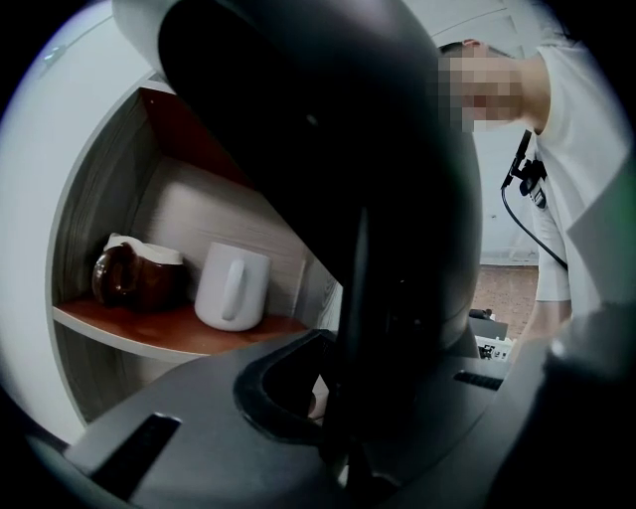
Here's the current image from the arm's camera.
Q: depth of the surface at x=263, y=223
I need it in m. Tell me briefly.
A: Close to 0.254 m.
Q: Distance of the surface at x=198, y=153 from camera < 0.3 m? Return a boolean.
A: True
Q: Which is farther out, the surface at x=270, y=315 or the surface at x=227, y=333? Tell me briefly.
A: It's the surface at x=270, y=315.
Q: What's the length of the vector from the surface at x=227, y=333 to the surface at x=195, y=254 in m? Tell me briefly.
A: I get 0.132 m.
